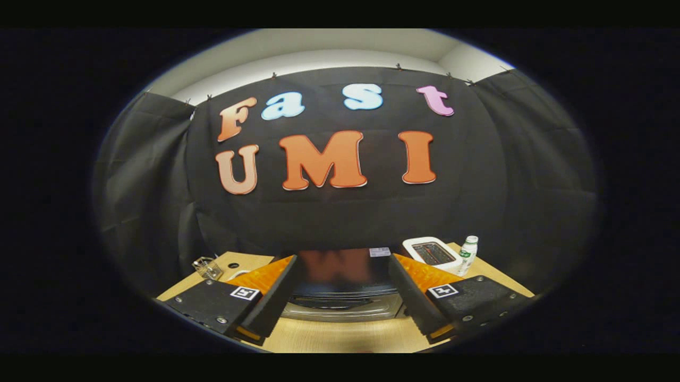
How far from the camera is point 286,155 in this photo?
71.4cm

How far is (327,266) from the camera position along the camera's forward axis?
34.6 cm

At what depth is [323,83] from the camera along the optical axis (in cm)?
62.4

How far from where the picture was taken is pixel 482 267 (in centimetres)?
43.8

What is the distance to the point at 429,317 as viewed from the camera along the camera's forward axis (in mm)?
57

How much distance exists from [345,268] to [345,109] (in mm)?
669

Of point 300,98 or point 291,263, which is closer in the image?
point 291,263

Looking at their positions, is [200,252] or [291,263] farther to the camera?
[200,252]

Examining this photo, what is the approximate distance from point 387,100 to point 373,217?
603mm

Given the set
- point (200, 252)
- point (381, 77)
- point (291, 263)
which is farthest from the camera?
point (200, 252)

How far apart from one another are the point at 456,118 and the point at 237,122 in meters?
1.09

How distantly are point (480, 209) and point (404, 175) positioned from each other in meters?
0.50

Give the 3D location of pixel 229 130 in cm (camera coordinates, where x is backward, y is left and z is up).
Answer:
(-69.0, 59.1, 40.2)

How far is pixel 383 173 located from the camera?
71.5 cm

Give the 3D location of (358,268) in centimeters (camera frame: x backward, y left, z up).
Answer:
(-32.8, -2.8, -16.6)

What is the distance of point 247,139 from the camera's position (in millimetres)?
706

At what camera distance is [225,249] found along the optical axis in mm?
866

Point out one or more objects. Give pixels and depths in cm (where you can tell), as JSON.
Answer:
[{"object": "white pop-up toaster", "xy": [431, 253], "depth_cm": 42.0}, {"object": "wooden table", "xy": [340, 334]}, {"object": "green label", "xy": [467, 254], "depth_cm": 39.3}, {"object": "toaster oven", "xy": [343, 281], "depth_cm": 28.2}]
